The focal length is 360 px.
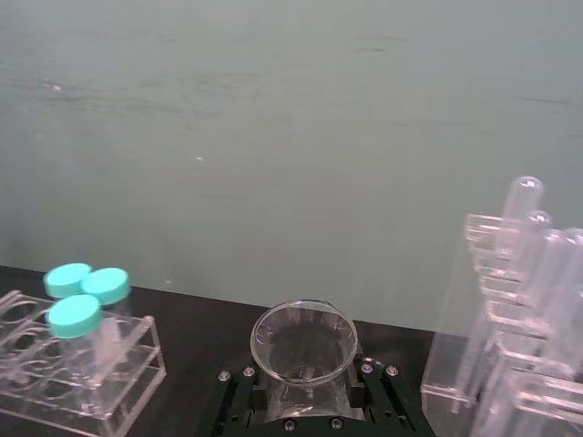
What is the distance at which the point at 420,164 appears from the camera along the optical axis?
2.196 ft

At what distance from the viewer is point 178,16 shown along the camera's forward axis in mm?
644

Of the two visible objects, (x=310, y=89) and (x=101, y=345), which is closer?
(x=101, y=345)

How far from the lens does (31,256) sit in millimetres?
1041

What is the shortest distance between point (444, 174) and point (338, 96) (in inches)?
9.63

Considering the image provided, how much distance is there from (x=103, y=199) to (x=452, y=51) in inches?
32.00

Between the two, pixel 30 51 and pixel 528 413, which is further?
pixel 30 51

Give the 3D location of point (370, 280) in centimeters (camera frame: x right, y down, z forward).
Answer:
(18.5, 14.2, 82.8)

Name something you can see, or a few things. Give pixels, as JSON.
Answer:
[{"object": "tall clear stand", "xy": [511, 309]}]

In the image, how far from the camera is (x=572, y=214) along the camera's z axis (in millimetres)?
644

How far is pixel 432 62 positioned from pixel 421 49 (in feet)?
0.091

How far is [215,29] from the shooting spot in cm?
64.1

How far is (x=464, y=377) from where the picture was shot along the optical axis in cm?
32.6

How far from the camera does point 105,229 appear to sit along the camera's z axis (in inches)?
36.26

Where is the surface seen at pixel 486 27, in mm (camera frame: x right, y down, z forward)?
(305, -298, 551)

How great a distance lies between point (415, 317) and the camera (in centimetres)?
85.1

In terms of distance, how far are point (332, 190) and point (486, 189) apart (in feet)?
0.949

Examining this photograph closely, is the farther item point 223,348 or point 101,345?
point 223,348
